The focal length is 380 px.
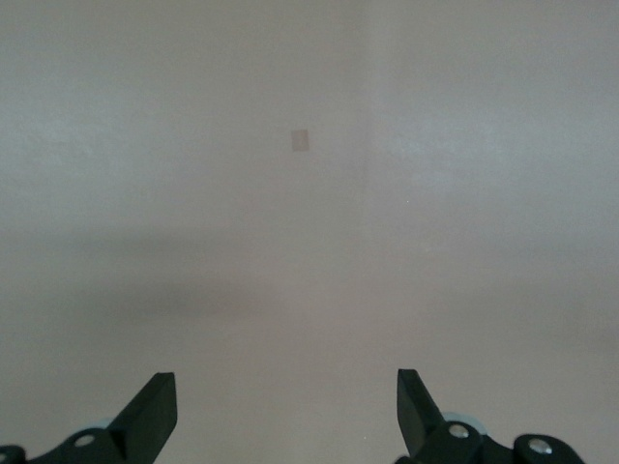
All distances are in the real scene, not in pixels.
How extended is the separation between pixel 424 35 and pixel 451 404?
0.55 m

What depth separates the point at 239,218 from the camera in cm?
53.5

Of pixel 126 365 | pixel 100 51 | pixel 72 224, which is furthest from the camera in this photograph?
pixel 126 365

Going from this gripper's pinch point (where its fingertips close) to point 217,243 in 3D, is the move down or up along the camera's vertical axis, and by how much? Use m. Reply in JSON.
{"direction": "up", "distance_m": 0.052}

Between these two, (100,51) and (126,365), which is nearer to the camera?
(100,51)

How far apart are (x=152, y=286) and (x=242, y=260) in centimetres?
13.7

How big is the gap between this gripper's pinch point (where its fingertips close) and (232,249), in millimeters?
394

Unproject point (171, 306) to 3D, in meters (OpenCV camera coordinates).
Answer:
(-0.207, 0.104, 0.551)

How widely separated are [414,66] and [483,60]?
97mm

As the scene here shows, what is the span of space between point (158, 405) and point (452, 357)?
1.775ft

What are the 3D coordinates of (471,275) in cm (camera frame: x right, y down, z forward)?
(23.9, 6.0, 56.3)

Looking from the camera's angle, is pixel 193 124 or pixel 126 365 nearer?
pixel 193 124

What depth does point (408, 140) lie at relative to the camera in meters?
0.53

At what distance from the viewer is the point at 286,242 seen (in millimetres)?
543

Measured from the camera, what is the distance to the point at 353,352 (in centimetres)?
57.4

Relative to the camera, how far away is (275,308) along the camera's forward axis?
0.56 m

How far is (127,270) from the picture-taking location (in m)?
0.54

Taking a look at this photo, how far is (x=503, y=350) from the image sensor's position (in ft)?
1.92

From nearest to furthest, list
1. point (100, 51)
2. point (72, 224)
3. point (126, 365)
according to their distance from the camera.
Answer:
point (100, 51)
point (72, 224)
point (126, 365)

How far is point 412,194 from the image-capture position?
54.0 centimetres

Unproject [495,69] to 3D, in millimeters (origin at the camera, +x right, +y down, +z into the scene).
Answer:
(255, -233, 518)

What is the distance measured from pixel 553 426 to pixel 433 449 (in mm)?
677

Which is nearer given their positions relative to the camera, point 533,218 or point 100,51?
point 100,51

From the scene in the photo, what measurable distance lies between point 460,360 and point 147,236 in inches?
20.02

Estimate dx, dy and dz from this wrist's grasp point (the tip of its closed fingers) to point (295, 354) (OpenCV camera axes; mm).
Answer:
(-16, 118, 406)

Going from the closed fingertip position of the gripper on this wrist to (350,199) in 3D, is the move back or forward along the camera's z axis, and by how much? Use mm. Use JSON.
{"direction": "forward", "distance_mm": 373}

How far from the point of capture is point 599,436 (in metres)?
0.61
